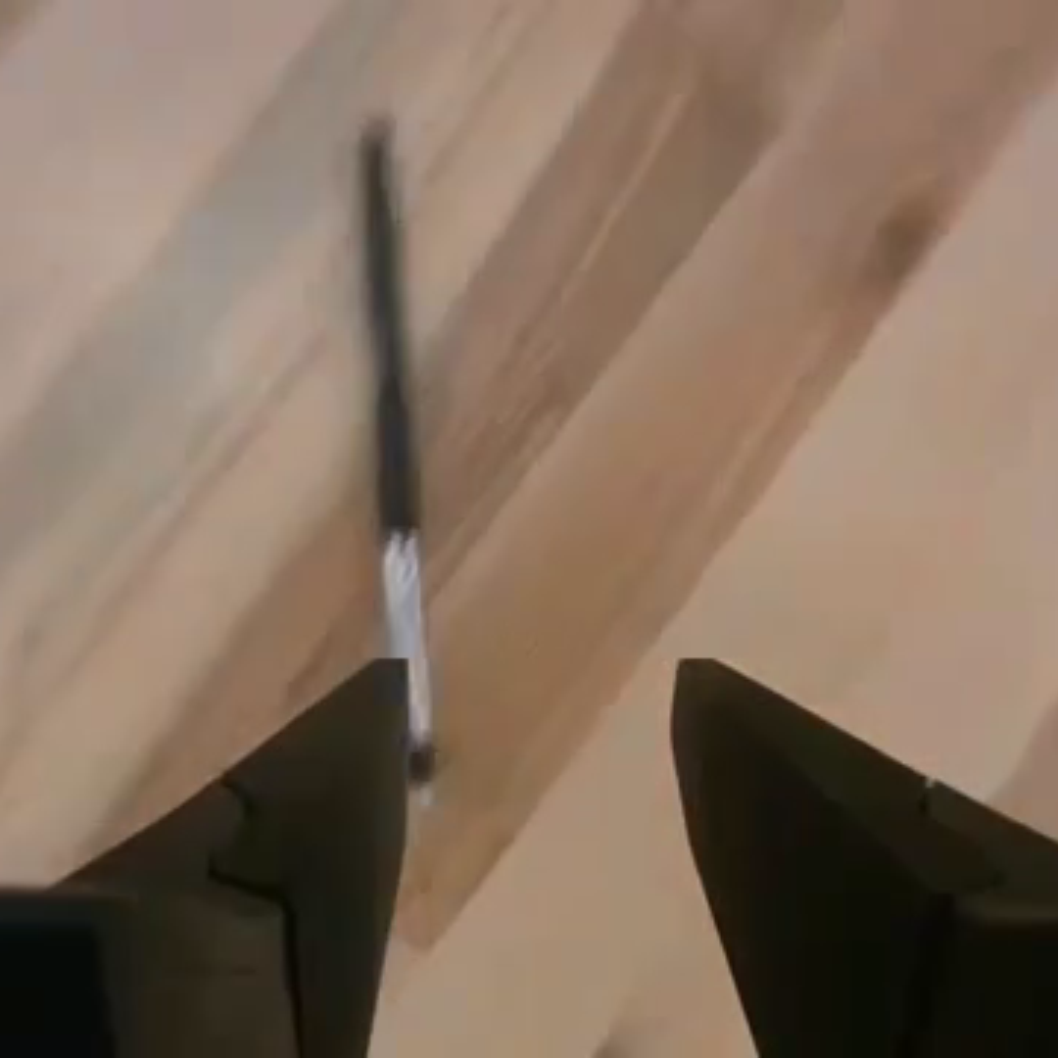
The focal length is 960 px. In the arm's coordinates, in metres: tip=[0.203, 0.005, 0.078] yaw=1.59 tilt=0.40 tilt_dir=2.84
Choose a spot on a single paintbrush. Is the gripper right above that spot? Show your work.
Single paintbrush: pixel (395, 442)
Where the gripper would land: (467, 644)
Error right in the picture ≈ -0.015 m
Error up in the picture ≈ 0.042 m
Picture right, in the arm's axes = (cos(yaw), sin(yaw)) = (cos(1.59), sin(1.59)) = (-0.019, 1.000)
Picture up, in the arm's axes = (-sin(yaw), cos(yaw)) = (-1.000, -0.019)
Move = error right × picture right + error up × picture up = -0.015 × (-0.019, 1.000) + 0.042 × (-1.000, -0.019) = (-0.042, -0.016) m
Target = tip + move = (0.203, 0.005) + (-0.042, -0.016) = (0.161, -0.011) m
Length of the move = √((-0.042)² + (-0.016)²) = 0.045 m
Lined up (within 0.02 m)? 0.045 ≥ 0.02, so no
